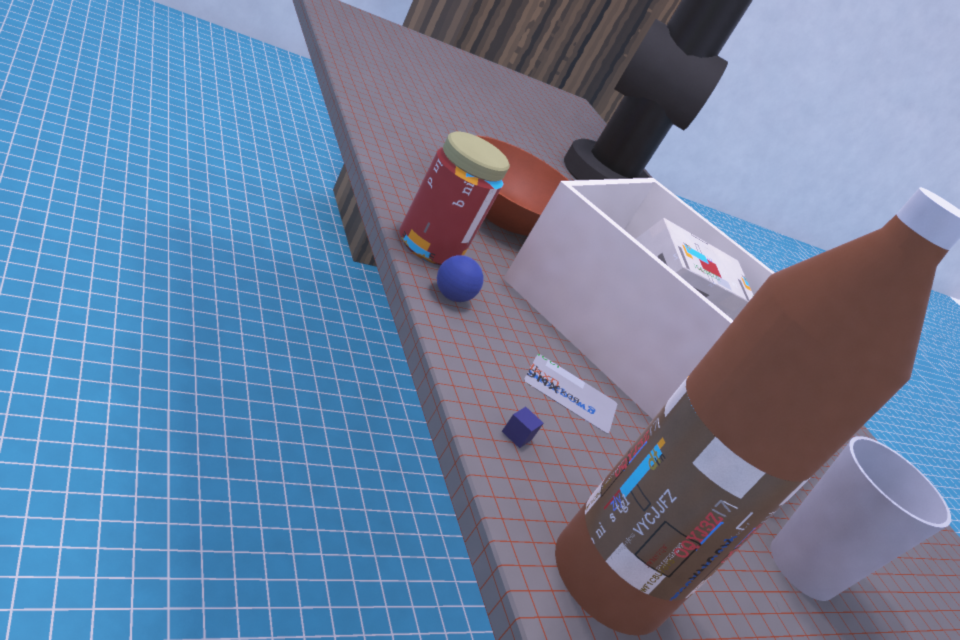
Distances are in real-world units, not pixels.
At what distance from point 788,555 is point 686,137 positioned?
3.31 m

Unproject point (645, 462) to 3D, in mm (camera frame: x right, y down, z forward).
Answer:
(99, 85, 467)

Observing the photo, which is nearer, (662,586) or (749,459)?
(749,459)

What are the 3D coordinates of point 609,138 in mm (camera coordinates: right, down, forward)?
(189, -265, 1143)

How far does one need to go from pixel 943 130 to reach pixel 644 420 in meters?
4.17

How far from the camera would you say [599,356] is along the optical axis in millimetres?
750

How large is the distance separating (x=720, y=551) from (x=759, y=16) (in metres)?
3.42

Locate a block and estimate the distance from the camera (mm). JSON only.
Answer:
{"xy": [522, 427], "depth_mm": 594}

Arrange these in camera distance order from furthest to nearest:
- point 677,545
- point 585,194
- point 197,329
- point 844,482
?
point 197,329
point 585,194
point 844,482
point 677,545

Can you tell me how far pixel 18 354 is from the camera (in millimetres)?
1319

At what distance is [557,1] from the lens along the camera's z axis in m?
1.73

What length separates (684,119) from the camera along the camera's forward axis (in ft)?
3.59

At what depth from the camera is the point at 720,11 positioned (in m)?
1.04

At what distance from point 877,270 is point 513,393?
328 mm

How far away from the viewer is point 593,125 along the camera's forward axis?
4.728 feet

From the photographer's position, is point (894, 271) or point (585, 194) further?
point (585, 194)

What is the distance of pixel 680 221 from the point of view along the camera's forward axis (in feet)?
2.89

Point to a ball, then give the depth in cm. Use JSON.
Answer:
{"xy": [460, 278], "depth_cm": 69.6}

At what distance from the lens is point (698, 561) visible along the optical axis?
0.46 m
